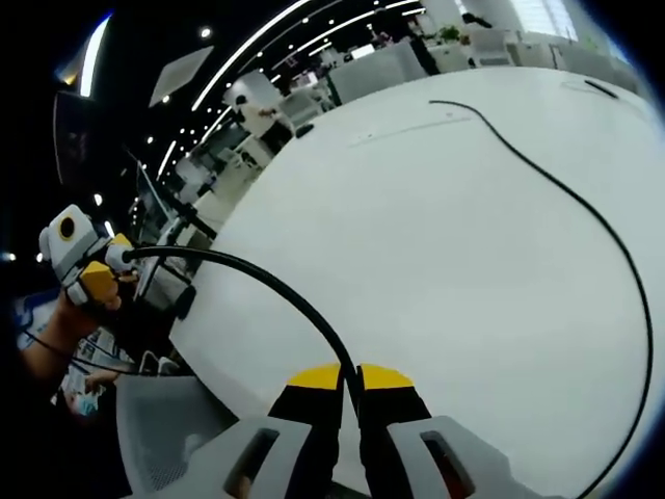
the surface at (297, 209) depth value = 42.7 cm.
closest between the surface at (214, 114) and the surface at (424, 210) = The surface at (424, 210).
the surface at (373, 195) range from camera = 32.4 cm.
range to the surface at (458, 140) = 29.8 cm.
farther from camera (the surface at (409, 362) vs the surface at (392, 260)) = The surface at (392, 260).
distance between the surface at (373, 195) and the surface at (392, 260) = 13.1 cm.
